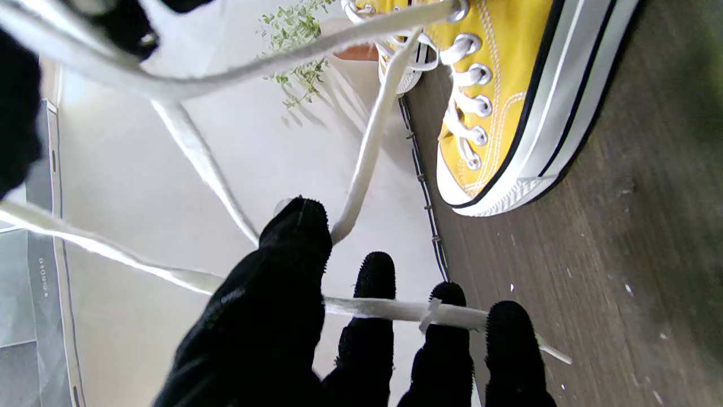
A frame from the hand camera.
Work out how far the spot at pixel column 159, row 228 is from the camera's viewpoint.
about 433 mm
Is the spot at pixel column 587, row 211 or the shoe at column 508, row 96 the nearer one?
the shoe at column 508, row 96
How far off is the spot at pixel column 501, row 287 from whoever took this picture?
about 269 mm
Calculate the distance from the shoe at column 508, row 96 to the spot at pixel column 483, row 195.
about 57 mm
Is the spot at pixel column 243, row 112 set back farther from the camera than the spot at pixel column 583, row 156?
yes
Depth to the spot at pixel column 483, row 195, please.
about 171 mm
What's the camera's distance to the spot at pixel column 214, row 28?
about 470 mm
